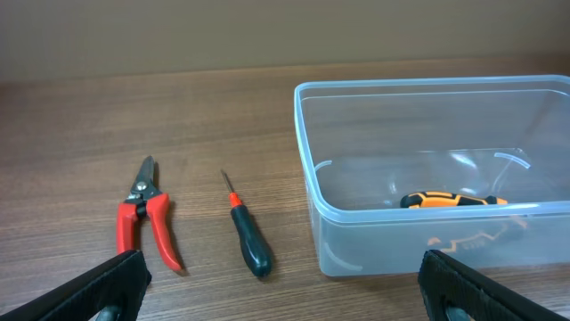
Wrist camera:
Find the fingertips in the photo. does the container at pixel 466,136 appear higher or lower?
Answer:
Higher.
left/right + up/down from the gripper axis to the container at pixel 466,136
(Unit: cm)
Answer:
Right: 23.0 cm, then down: 6.0 cm.
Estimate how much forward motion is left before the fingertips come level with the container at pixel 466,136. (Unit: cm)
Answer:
27.1 cm.
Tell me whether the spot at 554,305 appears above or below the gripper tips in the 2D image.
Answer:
Below.
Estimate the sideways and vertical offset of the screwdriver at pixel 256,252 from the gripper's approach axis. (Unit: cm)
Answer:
Left: 2.5 cm, then down: 10.7 cm.
